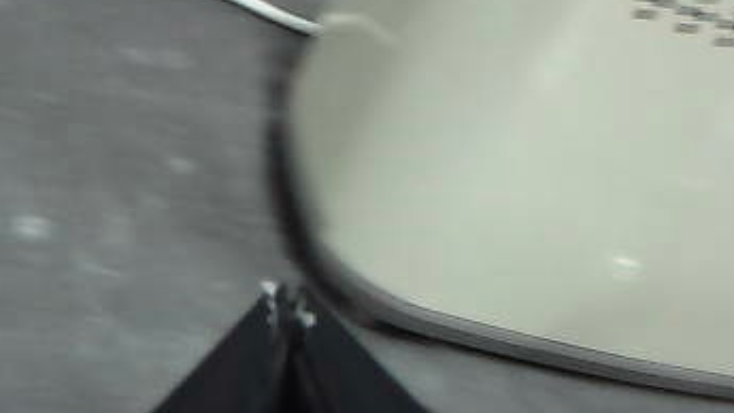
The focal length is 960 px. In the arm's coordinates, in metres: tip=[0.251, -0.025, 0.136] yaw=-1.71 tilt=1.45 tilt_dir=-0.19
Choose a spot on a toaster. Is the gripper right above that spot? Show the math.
Toaster: pixel (613, 103)
Going straight down, the gripper lands: below the image
Gap right in the image ≈ 0.099 m
Gap up in the image ≈ 0.141 m
Image right, in the arm's axes = (cos(yaw), sin(yaw)) = (cos(-1.71), sin(-1.71)) = (-0.139, -0.990)
Image up, in the arm's axes = (-sin(yaw), cos(yaw)) = (0.990, -0.139)
Move = gap right × image right + gap up × image up = 0.099 × (-0.139, -0.990) + 0.141 × (0.990, -0.139) = (0.126, -0.118) m
Goal = tip + move = (0.251, -0.025) + (0.126, -0.118) = (0.377, -0.143) m
Distance to move = √(0.126² + (-0.118)²) = 0.173 m
Lined up (within 0.02 m)? 0.173 ≥ 0.02, so no
